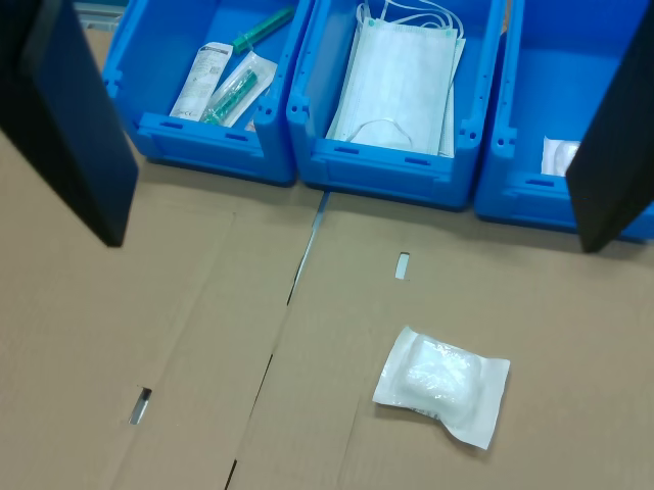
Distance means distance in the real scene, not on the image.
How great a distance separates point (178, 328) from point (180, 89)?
0.26m

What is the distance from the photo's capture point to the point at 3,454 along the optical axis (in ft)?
1.47

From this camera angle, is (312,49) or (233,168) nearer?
(312,49)

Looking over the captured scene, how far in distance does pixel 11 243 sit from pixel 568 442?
1.573ft

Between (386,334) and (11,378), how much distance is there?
28.7cm

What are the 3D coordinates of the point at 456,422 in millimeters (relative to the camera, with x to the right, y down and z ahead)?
(87, 123, 436)

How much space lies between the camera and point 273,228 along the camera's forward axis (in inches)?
21.93

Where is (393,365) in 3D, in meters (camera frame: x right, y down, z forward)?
(0.047, 0.089, 0.459)

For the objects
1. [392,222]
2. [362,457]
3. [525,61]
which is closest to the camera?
[362,457]

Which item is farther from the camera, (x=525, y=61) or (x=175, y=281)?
(x=525, y=61)

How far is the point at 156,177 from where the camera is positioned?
1.962ft

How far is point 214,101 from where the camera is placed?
0.62m

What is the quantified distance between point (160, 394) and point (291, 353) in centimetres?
10.1

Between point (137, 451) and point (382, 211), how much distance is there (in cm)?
27.8

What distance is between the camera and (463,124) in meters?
0.47

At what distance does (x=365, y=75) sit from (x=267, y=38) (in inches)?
5.29

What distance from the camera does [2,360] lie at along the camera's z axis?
492 mm

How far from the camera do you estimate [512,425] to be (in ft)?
1.46

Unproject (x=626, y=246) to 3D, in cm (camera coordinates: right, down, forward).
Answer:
(24.7, 0.2, 53.0)

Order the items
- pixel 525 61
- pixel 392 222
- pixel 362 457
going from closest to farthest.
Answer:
pixel 362 457 → pixel 392 222 → pixel 525 61

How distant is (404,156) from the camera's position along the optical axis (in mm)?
518

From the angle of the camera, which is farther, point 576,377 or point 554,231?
point 554,231

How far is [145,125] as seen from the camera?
0.55m
